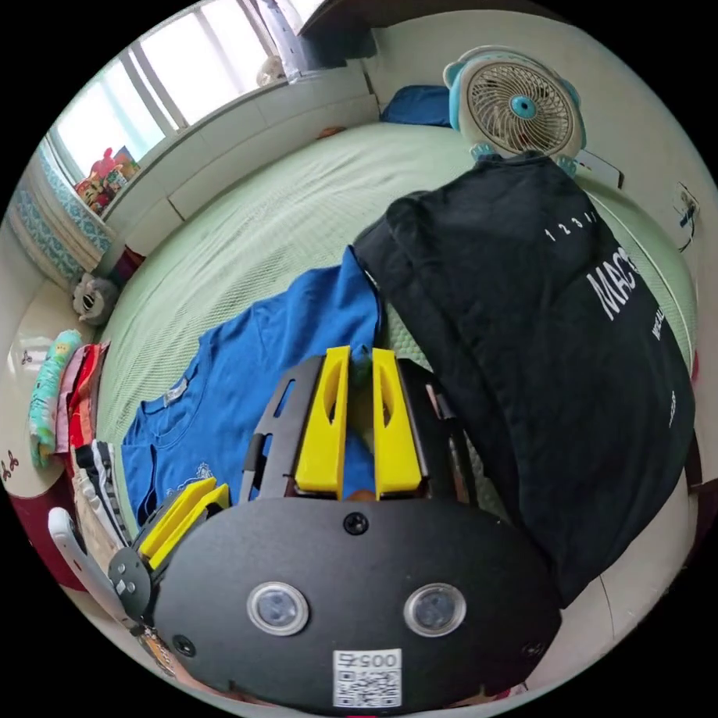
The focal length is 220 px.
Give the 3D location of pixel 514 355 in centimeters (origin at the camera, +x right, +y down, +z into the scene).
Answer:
(8.7, -0.2, 10.4)

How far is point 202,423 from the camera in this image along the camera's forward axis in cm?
23.2

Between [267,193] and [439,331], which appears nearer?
[439,331]

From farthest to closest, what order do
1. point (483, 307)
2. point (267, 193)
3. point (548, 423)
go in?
1. point (267, 193)
2. point (483, 307)
3. point (548, 423)

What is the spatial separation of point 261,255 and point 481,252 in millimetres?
355

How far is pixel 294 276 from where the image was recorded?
0.962 ft

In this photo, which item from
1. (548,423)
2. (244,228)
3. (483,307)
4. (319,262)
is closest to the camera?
(548,423)

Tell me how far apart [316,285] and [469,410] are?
0.195 metres

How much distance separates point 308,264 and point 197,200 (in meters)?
1.323

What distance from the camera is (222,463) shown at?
0.205 metres

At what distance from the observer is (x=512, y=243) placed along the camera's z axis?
12.8 centimetres

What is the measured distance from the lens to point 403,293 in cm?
15.3

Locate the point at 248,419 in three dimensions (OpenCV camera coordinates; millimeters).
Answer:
(-119, 65, 211)

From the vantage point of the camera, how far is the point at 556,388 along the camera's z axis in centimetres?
9.3

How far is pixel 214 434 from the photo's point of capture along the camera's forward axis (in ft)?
0.725

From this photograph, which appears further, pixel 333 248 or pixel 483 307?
pixel 333 248

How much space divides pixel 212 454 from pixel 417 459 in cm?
25.6

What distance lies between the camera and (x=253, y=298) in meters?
0.303

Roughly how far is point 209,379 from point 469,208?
0.352 metres

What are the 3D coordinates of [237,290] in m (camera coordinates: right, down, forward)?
(-0.203, -0.114, 0.321)

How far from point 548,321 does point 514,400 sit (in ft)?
0.205

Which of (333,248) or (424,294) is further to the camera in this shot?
(333,248)

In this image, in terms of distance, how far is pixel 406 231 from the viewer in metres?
0.139
